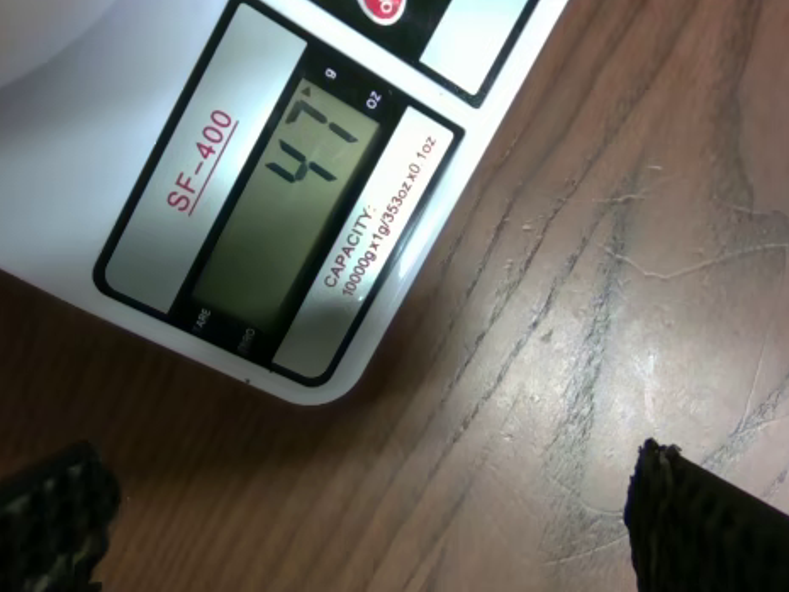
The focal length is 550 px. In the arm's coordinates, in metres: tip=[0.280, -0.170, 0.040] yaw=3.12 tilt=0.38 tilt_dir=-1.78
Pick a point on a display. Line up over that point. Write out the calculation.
Display: pixel (323, 136)
Going straight down, the gripper lands at: (358, 396)
Gap right in the image ~ -0.009 m
Gap up in the image ~ 0.064 m
Image right, in the arm's axes = (cos(yaw), sin(yaw)) = (cos(3.12), sin(3.12)) = (-1.000, 0.022)
Image up, in the arm's axes = (-sin(yaw), cos(yaw)) = (-0.022, -1.000)
Move = gap right * image right + gap up * image up = -0.009 * (-1.000, 0.022) + 0.064 * (-0.022, -1.000) = (0.008, -0.064) m
New position = tip + move = (0.280, -0.170) + (0.008, -0.064) = (0.288, -0.234) m
Length of the move = sqrt(0.008**2 + (-0.064)**2) = 0.064 m
Lined up before the move (within 0.02 m)? 0.064 >= 0.02, so no
